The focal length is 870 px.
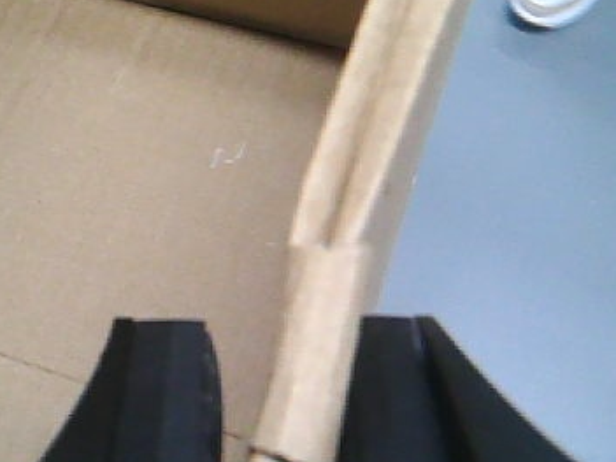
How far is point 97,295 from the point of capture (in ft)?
0.997

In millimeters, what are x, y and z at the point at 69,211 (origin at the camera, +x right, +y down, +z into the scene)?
(-87, -7, 315)

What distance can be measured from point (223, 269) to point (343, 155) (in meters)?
0.197

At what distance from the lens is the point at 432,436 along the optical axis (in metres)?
0.094

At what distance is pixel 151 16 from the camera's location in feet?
1.113

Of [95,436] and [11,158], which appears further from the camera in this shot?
[11,158]

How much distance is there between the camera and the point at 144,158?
321mm

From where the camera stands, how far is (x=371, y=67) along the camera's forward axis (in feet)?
0.369

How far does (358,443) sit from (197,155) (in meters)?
0.237

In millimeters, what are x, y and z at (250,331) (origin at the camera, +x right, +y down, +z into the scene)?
(-20, 35, 307)

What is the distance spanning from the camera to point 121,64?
334mm

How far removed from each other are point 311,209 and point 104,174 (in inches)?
8.66

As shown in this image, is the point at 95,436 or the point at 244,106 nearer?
the point at 95,436

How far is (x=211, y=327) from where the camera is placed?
300 millimetres

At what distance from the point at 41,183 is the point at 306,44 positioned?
0.114 m

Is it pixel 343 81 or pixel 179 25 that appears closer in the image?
pixel 343 81

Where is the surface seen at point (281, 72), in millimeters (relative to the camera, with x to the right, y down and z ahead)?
(-10, -61, 329)

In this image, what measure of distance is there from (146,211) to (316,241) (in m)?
0.213

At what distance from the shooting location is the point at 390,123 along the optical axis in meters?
0.110

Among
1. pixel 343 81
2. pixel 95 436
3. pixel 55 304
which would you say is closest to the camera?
pixel 95 436

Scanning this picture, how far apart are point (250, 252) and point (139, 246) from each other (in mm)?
40

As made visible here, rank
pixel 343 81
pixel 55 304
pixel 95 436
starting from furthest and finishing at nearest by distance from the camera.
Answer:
pixel 55 304
pixel 343 81
pixel 95 436

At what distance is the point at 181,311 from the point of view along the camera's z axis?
0.990ft
